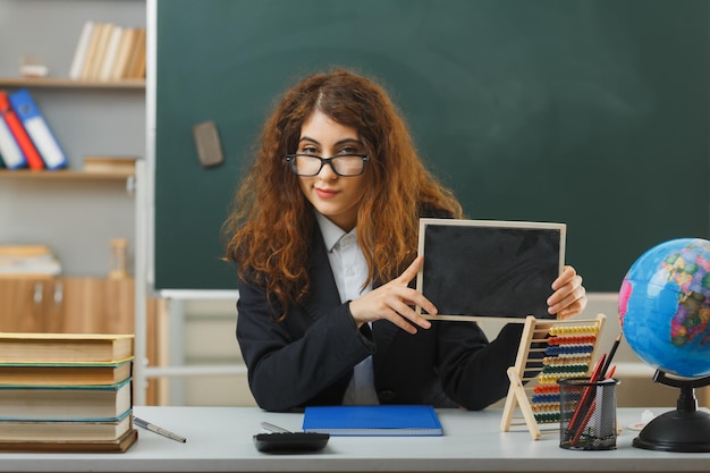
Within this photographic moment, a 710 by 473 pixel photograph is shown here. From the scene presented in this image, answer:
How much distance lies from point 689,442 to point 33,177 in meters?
4.00

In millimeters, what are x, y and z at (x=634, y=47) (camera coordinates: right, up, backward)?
(1053, 713, -3596)

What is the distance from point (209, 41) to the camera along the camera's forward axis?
3.61 metres

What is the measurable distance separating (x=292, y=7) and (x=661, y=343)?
7.98ft

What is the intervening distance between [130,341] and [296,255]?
23.6 inches

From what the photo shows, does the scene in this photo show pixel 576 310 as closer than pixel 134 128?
Yes

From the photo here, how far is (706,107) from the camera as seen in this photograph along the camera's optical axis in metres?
3.58

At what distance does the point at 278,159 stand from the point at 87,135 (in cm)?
280

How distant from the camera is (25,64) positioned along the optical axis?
4.67m

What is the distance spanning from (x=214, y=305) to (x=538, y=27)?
1.64 meters

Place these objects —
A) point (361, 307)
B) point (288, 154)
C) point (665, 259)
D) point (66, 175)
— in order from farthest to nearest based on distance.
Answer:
point (66, 175) → point (288, 154) → point (361, 307) → point (665, 259)

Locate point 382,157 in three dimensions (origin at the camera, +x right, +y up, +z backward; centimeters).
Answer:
(7, 19, -226)

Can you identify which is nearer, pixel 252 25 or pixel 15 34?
pixel 252 25

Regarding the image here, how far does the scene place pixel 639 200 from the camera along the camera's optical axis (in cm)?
358

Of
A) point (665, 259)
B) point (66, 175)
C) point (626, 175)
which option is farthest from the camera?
point (66, 175)

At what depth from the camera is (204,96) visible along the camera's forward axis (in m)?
3.61

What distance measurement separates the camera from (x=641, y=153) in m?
3.59

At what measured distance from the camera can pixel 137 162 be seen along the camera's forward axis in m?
3.55

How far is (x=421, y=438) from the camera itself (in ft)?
5.46

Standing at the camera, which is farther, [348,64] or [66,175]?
[66,175]

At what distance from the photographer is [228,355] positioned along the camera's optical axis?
12.6 feet

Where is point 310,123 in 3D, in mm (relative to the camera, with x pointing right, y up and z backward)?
(-103, 261, -2201)

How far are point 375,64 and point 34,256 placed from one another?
77.6 inches
